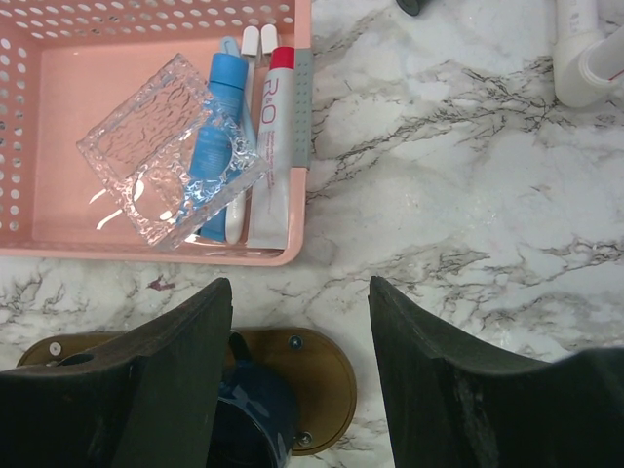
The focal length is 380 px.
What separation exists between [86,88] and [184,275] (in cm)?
20.7

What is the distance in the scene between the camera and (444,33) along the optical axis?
0.319 meters

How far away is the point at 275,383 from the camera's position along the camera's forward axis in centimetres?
28.3

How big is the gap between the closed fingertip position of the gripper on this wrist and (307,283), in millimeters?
182

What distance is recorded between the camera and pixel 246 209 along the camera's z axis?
1.100 ft

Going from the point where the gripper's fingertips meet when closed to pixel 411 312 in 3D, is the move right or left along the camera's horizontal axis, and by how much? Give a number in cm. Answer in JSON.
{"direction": "right", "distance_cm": 3.2}

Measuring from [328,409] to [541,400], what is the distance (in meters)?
0.282

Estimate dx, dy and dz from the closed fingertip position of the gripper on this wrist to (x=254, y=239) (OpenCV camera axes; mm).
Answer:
(-43, -17, 159)

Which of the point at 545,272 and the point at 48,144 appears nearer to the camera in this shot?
the point at 545,272

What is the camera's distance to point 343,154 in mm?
329

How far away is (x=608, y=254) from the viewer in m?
0.295

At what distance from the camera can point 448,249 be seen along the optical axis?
31.4cm

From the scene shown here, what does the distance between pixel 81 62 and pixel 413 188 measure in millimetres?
339

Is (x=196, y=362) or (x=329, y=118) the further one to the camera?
(x=329, y=118)

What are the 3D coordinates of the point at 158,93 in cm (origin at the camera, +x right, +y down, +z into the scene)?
(-10.9, -10.0, 26.5)

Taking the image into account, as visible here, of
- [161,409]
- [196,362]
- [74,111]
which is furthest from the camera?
[74,111]

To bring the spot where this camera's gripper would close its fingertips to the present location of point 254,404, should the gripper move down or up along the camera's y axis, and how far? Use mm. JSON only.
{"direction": "down", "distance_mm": 84}

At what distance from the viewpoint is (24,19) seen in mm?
328

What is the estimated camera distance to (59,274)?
367 millimetres

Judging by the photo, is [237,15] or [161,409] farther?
[237,15]

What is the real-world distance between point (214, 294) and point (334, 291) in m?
0.211

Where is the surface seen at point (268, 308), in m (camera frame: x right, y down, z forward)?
(-0.041, 0.063, 0.335)

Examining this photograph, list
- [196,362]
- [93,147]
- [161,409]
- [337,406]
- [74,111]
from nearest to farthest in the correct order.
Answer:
[161,409] < [196,362] < [93,147] < [337,406] < [74,111]

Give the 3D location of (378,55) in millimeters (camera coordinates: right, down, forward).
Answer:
(55, -156, 327)

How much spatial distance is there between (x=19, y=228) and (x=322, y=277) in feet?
0.940

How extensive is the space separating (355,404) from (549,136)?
263mm

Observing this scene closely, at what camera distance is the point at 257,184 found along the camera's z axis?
1.009 ft
